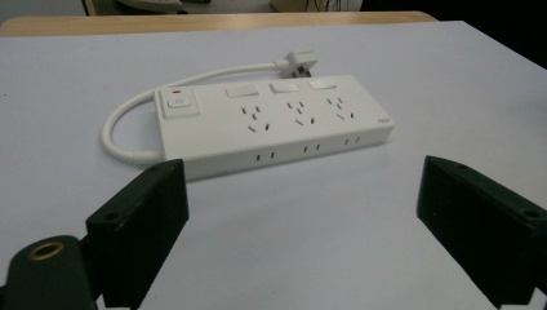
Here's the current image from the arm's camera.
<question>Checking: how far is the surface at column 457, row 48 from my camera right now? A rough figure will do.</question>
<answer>20 inches.</answer>
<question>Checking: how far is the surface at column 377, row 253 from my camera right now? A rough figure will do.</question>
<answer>8 inches.</answer>
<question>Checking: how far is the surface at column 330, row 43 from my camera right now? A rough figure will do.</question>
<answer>17 inches.</answer>
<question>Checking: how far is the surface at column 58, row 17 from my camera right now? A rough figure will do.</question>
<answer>15 inches.</answer>
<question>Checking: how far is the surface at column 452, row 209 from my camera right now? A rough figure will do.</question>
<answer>3 inches.</answer>
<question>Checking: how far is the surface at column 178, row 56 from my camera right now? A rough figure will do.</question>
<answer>13 inches.</answer>
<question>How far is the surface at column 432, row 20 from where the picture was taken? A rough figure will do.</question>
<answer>It's roughly 25 inches from the lens.</answer>
